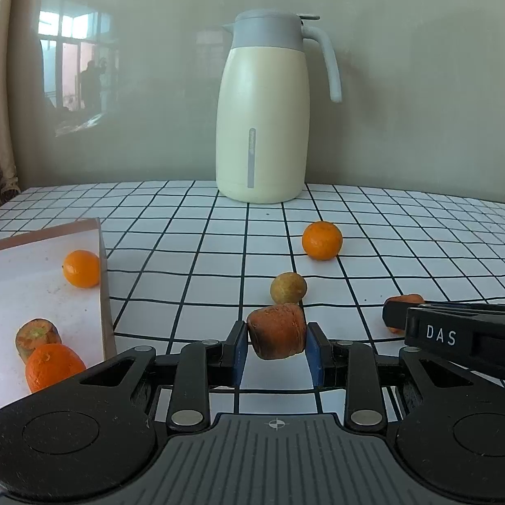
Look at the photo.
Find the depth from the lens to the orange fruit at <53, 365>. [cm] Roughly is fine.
It's roughly 12 cm from the lens.
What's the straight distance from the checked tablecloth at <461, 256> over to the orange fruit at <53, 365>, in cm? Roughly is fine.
I'd say 40 cm.
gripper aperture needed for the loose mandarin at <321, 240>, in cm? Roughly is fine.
Best guess: 4 cm.
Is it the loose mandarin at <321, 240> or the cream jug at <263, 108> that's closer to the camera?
The loose mandarin, it seems.
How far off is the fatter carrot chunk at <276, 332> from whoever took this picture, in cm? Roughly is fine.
Close to 14 cm.
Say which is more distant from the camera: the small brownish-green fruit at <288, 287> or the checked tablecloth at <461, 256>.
The checked tablecloth is the farther one.
